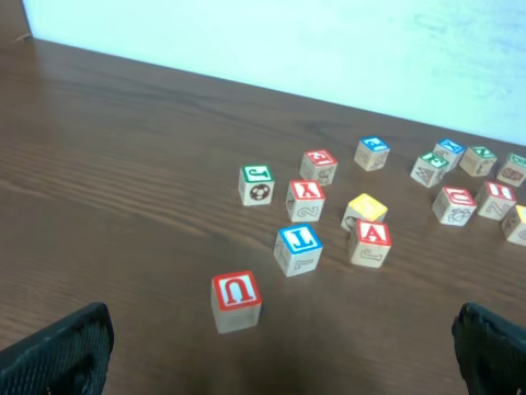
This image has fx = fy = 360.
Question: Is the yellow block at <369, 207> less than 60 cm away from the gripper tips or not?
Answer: yes

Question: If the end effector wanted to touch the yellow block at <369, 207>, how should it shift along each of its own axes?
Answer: 8.8 cm right, 9.2 cm down, 24.1 cm forward

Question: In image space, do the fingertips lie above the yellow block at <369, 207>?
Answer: no

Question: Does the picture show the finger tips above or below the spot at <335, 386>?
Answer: above

